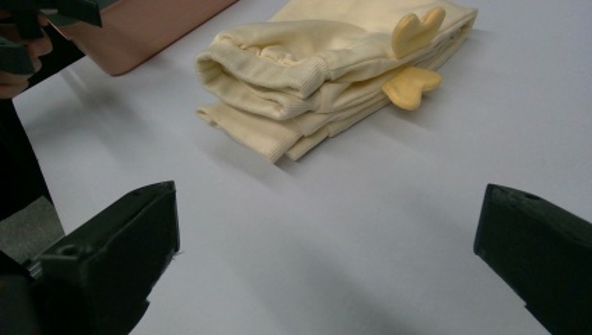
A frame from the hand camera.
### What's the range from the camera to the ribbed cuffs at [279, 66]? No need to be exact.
8 inches

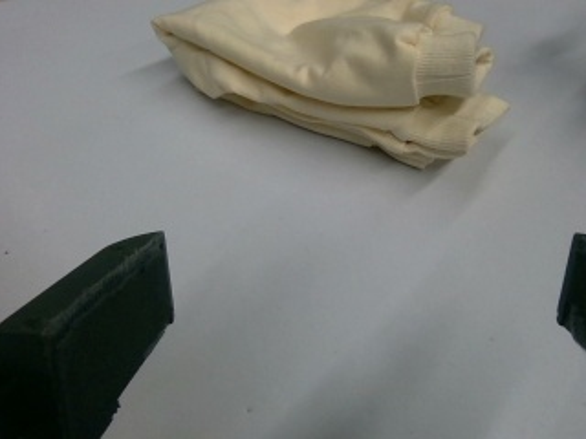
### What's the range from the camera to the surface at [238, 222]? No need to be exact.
8 inches

